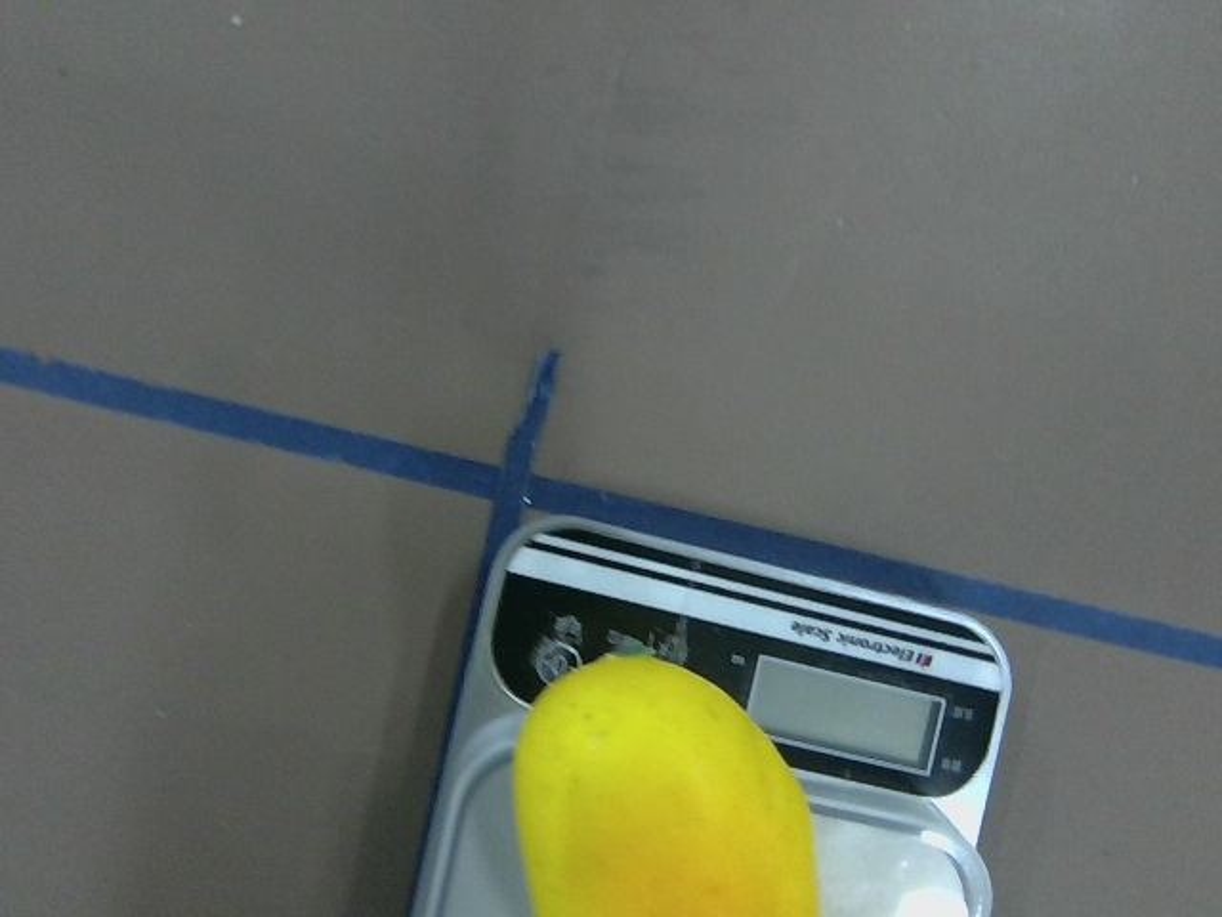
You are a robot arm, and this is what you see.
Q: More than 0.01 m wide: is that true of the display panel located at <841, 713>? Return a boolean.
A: True
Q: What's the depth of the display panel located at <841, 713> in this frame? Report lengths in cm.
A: Around 23.3 cm.
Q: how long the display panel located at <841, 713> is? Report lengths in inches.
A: Around 2.0 in.
